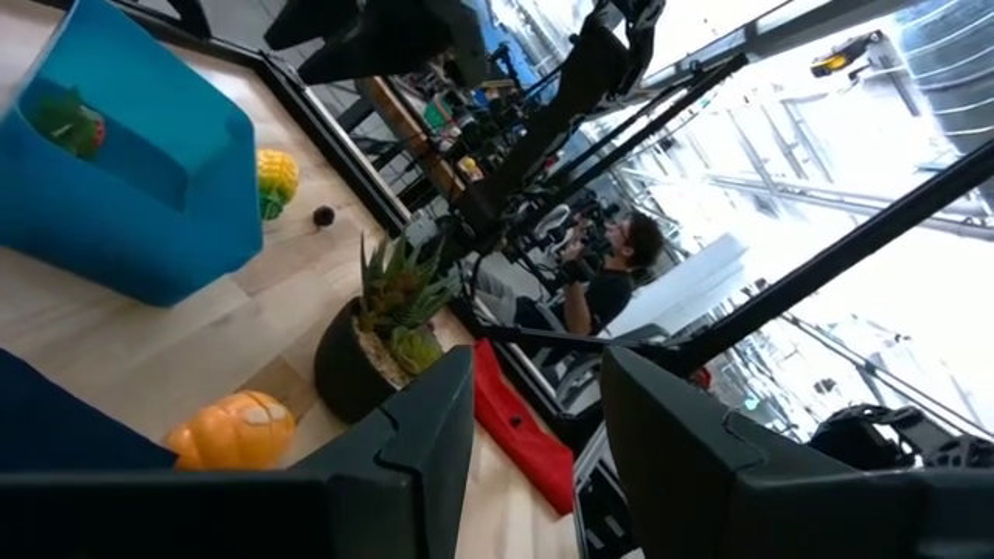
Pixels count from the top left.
The distance separating the dark blue cloth at (59, 437) from the fingertips is 21.7 centimeters.
